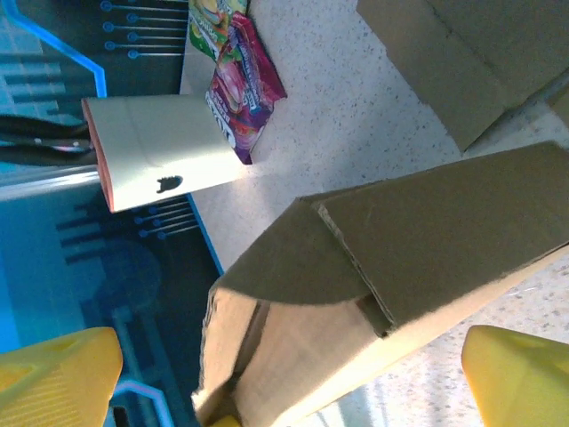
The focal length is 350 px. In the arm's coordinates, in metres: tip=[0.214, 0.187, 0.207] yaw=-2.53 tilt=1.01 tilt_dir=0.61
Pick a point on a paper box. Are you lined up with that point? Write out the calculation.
Paper box: pixel (400, 258)
Where the gripper would land, going straight down: (358, 313)
Offset right in the image ≈ -0.003 m
Offset up in the image ≈ 0.012 m
Image right, in the arm's axes = (cos(yaw), sin(yaw)) = (cos(-2.53), sin(-2.53)) = (-0.819, -0.574)
Image up, in the arm's axes = (-sin(yaw), cos(yaw)) = (0.574, -0.819)
Move = offset right × image right + offset up × image up = -0.003 × (-0.819, -0.574) + 0.012 × (0.574, -0.819) = (0.009, -0.008) m
Goal = tip + move = (0.214, 0.187) + (0.009, -0.008) = (0.223, 0.179) m
Distance to move = √(0.009² + (-0.008)²) = 0.012 m
Lined up (within 0.02 m)? 0.012 < 0.02, so yes
